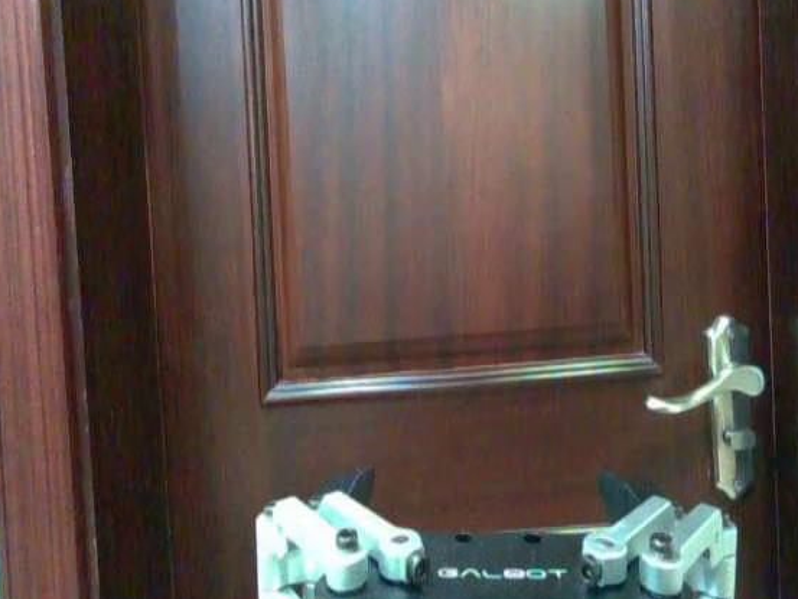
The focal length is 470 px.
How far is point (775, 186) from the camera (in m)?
0.477
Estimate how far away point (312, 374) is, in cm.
52.2
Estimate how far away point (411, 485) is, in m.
0.517
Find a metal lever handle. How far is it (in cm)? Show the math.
Position in the image: (738, 377)
Endpoints: (645, 403), (763, 376)
Apparent size = sqrt((763 - 645)^2 + (403 - 376)^2) = 121 px
Real size: about 11.5 cm
Depth = focal length * real size / apparent size = 470 * 11.5 / 121 = 44.7 cm
